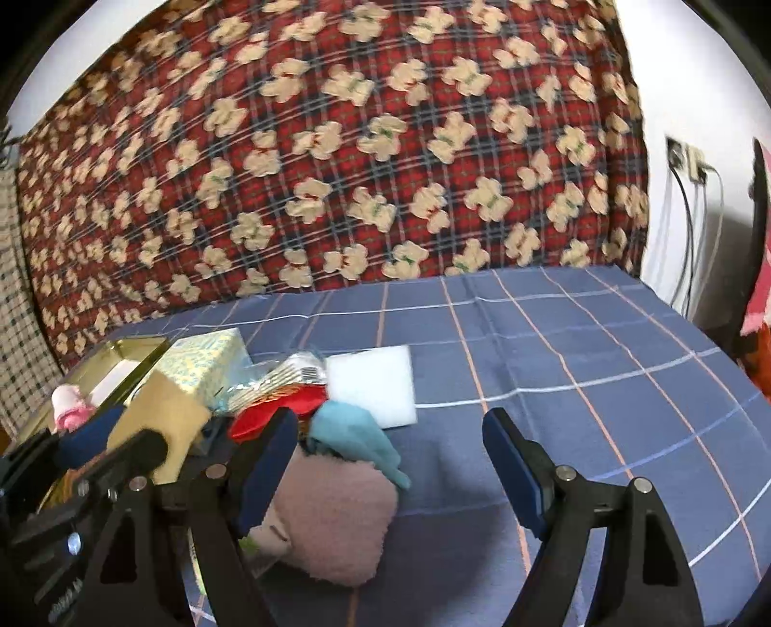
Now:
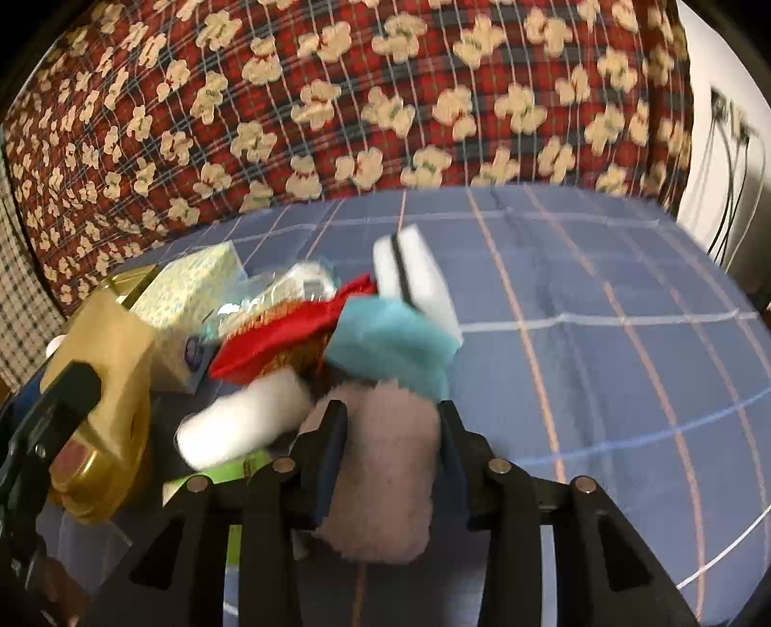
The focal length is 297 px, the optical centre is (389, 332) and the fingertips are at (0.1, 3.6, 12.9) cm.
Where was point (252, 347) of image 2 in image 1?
[262, 420]
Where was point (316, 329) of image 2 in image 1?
[313, 409]
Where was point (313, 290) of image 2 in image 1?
[310, 376]
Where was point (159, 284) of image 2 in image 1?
[172, 358]
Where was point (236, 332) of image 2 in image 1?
[248, 406]
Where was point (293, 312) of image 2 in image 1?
[295, 393]
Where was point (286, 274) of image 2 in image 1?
[286, 362]
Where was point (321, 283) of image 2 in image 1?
[316, 370]
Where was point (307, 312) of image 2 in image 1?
[306, 394]
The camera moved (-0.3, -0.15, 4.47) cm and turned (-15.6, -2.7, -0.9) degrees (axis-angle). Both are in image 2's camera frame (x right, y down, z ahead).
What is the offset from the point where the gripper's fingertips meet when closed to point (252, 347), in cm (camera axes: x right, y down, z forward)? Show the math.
Match in image 1: (262, 420)
Lens distortion: too large to triangulate
Depth ≈ 13.8 cm
Right of the camera ≈ -6.9 cm
Down from the camera ≈ 0.8 cm
From the fingertips = (right, down, depth) − fingertips = (-6.9, 0.8, 13.8) − (0.1, 3.6, 12.9) = (-7.0, -2.8, 0.9) cm
Would the fingertips close on that exact spot? no
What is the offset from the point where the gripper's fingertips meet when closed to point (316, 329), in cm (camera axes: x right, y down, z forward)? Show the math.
Match in image 1: (313, 409)
Lens distortion: too large to triangulate
Depth ≈ 15.2 cm
Right of the camera = (x − centre x) × depth ÷ focal length = (316 − 389) × 15.2 ÷ 297 = -3.7 cm
Down from the camera = (y − centre y) × depth ÷ focal length = (329 − 332) × 15.2 ÷ 297 = -0.2 cm
From the fingertips = (right, down, depth) − fingertips = (-3.7, -0.2, 15.2) − (0.1, 3.6, 12.9) = (-3.8, -3.8, 2.3) cm
Would the fingertips close on that exact spot? no
